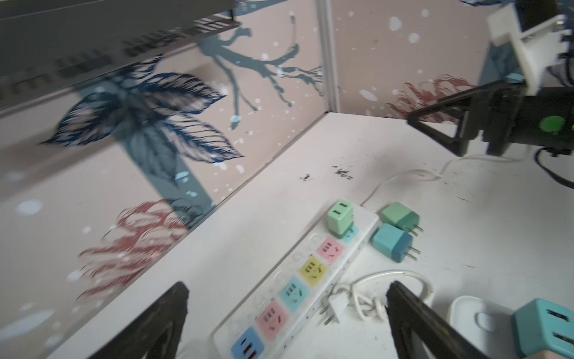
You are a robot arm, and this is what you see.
A caption banner slides in from one edge of the photo. From which edge, bottom or top, must it come to cover the white power strip before the green plug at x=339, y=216?
Answer: Bottom
If y increases upward from the bottom of the image, is the y of the white power strip minus the y of the green plug positive or negative?
Answer: Negative
